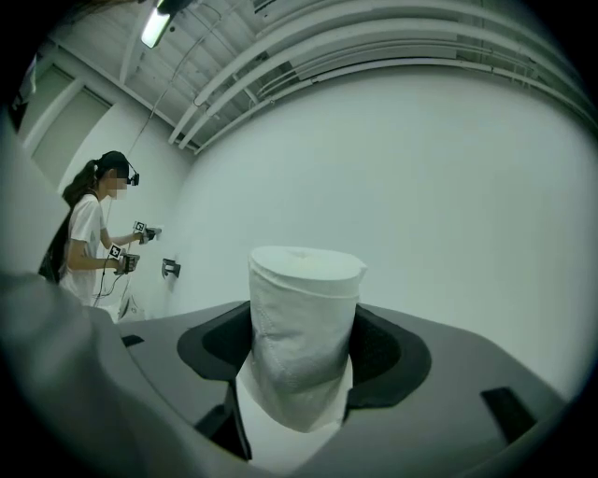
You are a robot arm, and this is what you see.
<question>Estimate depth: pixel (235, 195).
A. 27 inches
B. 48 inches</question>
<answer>A</answer>
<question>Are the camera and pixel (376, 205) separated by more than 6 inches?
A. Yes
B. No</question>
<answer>A</answer>
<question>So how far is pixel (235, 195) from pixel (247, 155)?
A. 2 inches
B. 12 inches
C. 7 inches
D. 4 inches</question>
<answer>B</answer>
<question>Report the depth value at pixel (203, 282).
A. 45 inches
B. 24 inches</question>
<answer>B</answer>
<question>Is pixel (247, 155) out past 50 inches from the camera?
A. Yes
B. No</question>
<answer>B</answer>
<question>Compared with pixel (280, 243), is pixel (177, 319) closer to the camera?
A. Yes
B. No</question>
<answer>A</answer>
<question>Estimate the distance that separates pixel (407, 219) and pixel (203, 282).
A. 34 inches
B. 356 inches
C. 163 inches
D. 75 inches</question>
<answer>A</answer>
